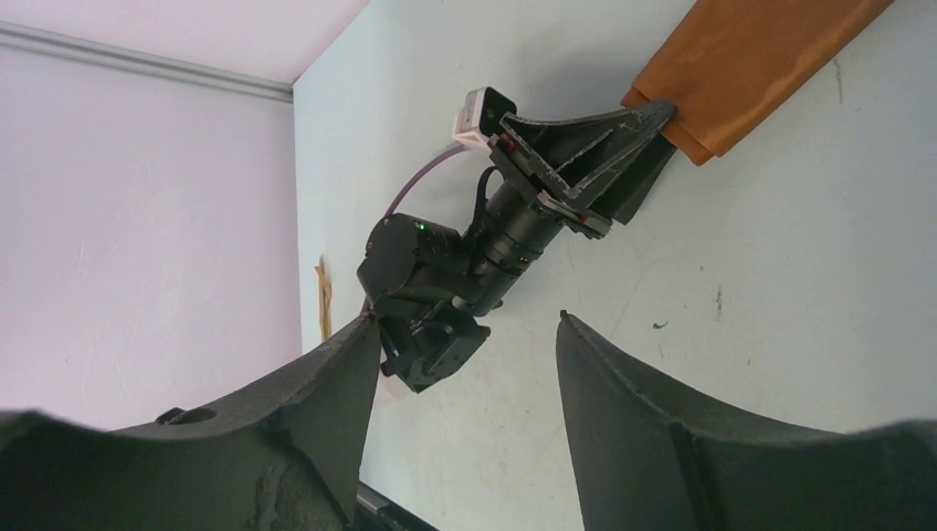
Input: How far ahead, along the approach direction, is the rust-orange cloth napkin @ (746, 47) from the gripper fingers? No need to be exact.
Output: 18 centimeters
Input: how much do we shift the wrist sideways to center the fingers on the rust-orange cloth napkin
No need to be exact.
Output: right: 16 centimeters
